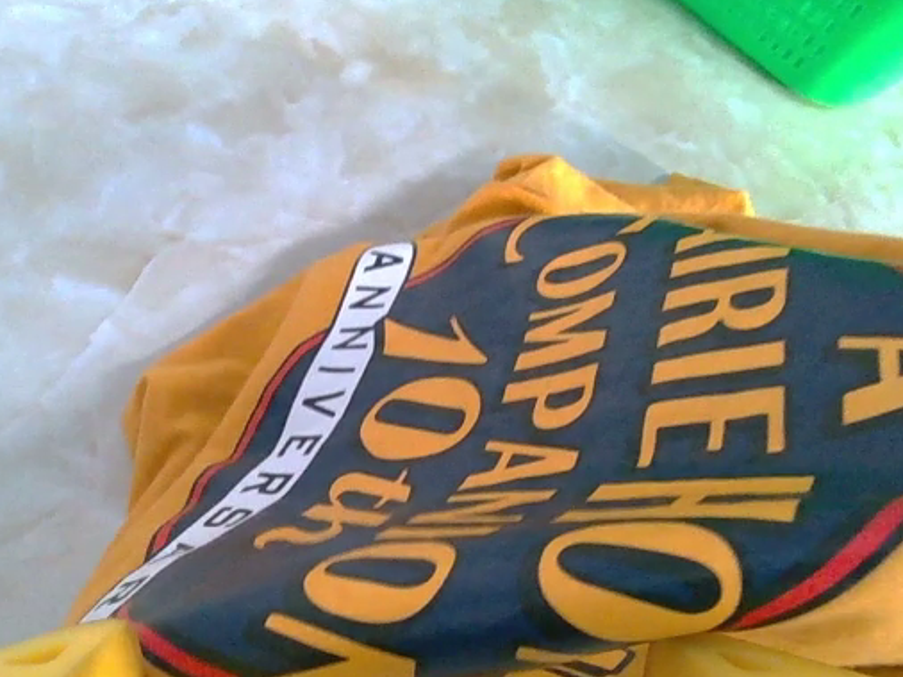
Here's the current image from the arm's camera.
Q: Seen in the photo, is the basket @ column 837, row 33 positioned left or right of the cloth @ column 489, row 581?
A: right
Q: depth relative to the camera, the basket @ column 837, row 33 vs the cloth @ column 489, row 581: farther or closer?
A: farther
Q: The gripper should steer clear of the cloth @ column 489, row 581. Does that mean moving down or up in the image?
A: down
